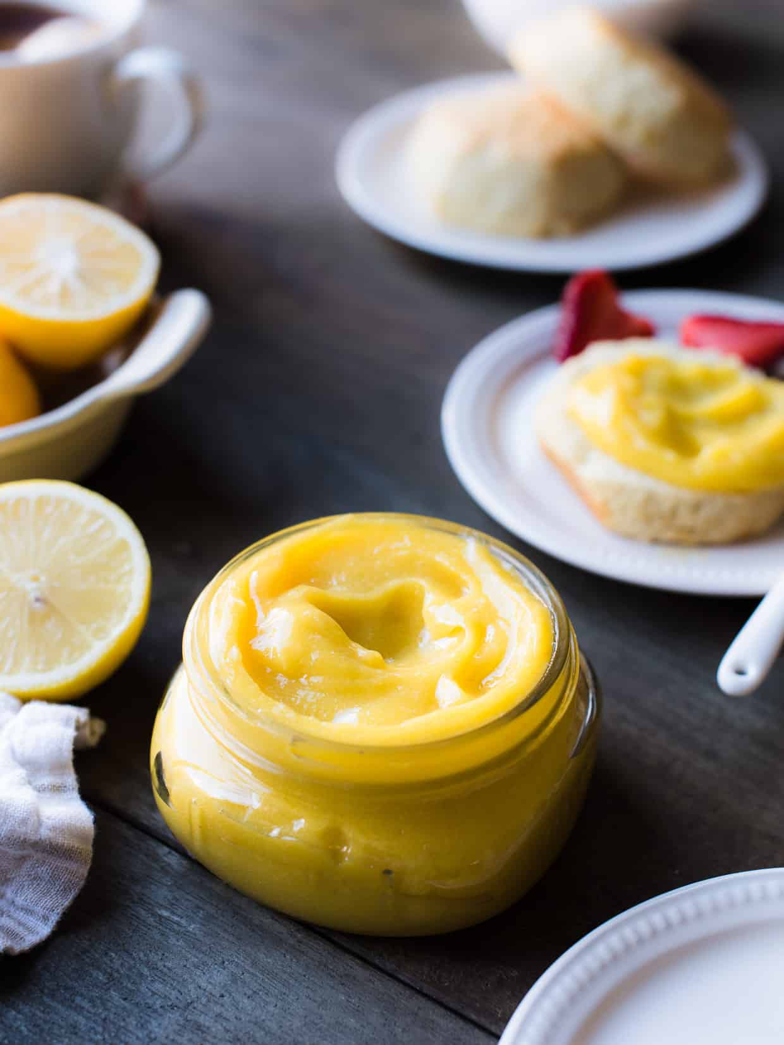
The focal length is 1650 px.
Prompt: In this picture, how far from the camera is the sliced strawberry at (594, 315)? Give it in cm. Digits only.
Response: 50.9

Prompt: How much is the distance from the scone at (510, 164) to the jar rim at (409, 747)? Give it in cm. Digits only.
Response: 29.5

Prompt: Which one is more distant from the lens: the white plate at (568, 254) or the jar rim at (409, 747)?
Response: white plate

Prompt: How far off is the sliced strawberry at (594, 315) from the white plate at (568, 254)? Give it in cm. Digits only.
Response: 7.1

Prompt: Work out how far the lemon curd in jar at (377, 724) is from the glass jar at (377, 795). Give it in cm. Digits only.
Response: 1.5

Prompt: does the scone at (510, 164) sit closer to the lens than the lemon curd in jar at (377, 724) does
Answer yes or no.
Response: No.

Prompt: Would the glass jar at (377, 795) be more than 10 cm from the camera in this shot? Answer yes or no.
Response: Yes.

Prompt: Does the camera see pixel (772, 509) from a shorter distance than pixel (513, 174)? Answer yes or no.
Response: Yes.

